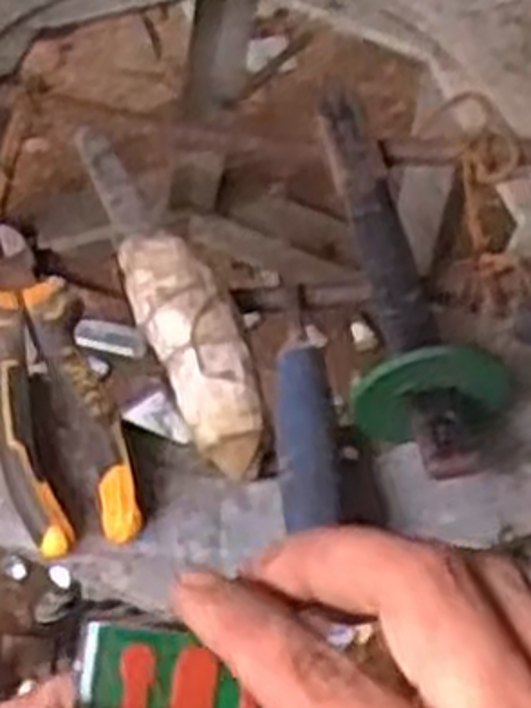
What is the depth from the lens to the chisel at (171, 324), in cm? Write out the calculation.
Edge pixels: (90, 128), (254, 477)
True span across the view ≈ 17.2 cm
Apparent span = √((254 - 90)² + (477 - 128)²) = 386 px
Focal length ≈ 1370 px
Depth = focal length × true span / apparent span = 1370 × 17.2 / 386 = 61.0 cm
